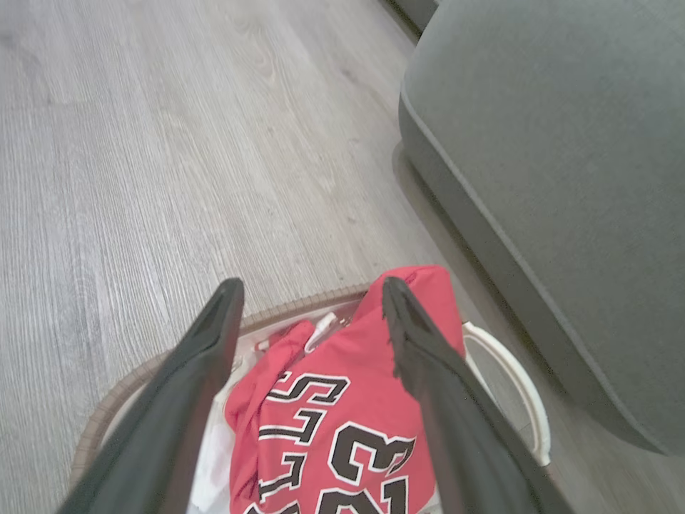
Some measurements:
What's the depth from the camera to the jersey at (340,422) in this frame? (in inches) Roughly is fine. 10 inches.
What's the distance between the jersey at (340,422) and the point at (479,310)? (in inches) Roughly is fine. 12 inches.
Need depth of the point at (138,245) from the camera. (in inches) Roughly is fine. 16 inches.
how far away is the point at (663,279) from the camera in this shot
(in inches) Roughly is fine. 12 inches.
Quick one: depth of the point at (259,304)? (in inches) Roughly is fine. 16 inches.
